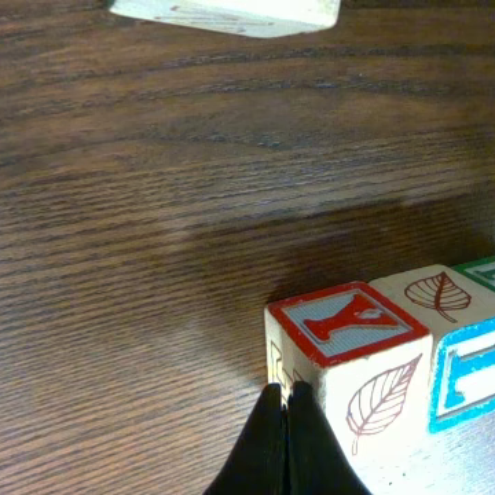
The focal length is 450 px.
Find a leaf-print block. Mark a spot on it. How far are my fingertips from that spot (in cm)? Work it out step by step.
Where the fingertips would meet: pixel (286, 407), depth ≈ 9.5 cm
Leaf-print block: pixel (347, 343), depth ≈ 9.5 cm
Ahead = object depth − fingertip depth = 9.5 − 9.5 = 0.0 cm
Right of the fingertips ≈ 1.3 cm
Down from the fingertips ≈ -1.4 cm
Total distance = √(ahead² + right² + down²) = √(0.0² + 1.3² + (-1.4)²) = 1.9 cm
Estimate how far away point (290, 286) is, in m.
0.117
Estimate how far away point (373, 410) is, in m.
0.096
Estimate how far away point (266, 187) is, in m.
0.105
